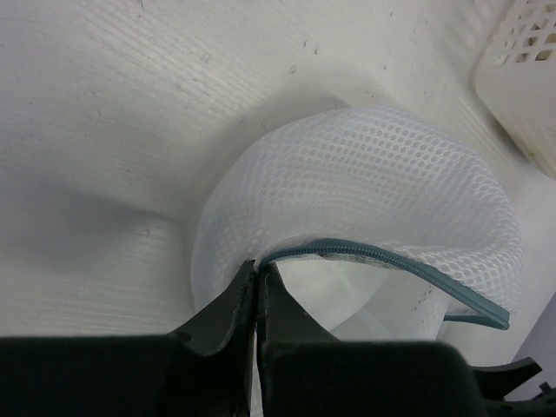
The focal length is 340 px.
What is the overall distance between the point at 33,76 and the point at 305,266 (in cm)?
15.9

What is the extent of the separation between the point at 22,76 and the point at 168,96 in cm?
4.9

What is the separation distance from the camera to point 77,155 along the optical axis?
0.430ft

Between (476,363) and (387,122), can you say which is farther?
(476,363)

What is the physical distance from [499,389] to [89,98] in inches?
17.11

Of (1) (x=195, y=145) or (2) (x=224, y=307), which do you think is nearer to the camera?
(2) (x=224, y=307)

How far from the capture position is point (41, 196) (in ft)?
0.425

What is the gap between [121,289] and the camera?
162mm

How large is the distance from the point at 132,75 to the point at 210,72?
0.106 feet

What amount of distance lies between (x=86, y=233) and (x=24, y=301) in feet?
0.123

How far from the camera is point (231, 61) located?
150mm

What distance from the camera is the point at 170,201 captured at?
159 millimetres

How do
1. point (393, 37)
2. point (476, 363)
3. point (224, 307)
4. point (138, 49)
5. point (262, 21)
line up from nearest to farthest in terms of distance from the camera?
point (224, 307)
point (138, 49)
point (262, 21)
point (393, 37)
point (476, 363)

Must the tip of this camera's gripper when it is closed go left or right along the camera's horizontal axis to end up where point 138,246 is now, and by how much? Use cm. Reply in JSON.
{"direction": "left", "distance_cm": 6.0}

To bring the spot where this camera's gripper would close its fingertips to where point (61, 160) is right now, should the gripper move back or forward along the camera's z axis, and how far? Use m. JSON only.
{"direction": "back", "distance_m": 0.019}

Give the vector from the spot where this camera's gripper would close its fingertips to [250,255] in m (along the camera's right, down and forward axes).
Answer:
(-0.006, -0.005, -0.003)

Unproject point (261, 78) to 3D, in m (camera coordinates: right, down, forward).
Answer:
(-0.010, -0.063, 0.160)

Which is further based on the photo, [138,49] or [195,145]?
[195,145]

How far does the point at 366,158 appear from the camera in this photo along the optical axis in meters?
0.163

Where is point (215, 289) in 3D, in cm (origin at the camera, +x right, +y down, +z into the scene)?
(-3.1, 3.5, 15.3)

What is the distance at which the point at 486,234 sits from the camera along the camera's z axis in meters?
0.160

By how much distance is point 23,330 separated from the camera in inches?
5.68

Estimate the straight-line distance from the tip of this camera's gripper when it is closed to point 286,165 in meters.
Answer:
0.046

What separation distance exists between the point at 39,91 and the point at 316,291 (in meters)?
0.178

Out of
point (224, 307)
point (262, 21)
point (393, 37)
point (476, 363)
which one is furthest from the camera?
point (476, 363)

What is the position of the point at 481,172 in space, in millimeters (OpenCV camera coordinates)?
(99, -19, 167)

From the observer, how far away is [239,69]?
0.153 metres
